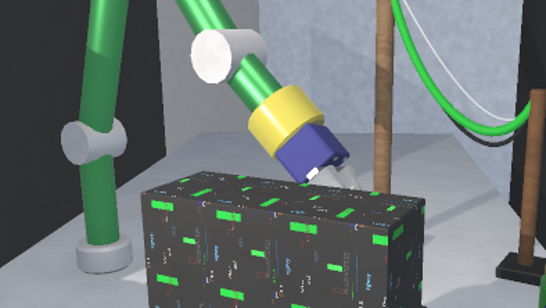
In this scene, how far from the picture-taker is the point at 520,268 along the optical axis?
731 mm

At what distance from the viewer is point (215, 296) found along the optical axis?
0.39 meters

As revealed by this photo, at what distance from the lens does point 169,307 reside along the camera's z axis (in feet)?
1.34

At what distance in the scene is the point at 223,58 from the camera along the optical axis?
0.60 metres

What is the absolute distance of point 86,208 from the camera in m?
0.80

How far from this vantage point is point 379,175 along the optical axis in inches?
32.91
